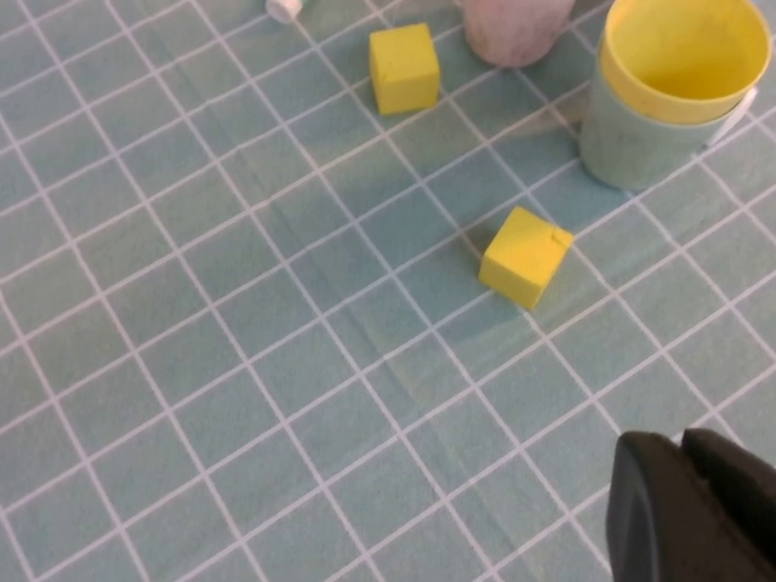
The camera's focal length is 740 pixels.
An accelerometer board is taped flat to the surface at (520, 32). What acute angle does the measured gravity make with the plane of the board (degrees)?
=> 9
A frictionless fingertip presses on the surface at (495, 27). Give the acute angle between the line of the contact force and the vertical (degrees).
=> 82
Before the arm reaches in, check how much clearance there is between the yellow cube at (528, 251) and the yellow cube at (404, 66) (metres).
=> 0.094
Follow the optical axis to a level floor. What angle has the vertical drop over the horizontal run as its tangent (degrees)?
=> 69
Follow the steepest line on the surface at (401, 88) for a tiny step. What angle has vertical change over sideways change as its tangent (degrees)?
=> 88
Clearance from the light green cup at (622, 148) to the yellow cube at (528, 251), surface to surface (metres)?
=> 0.050
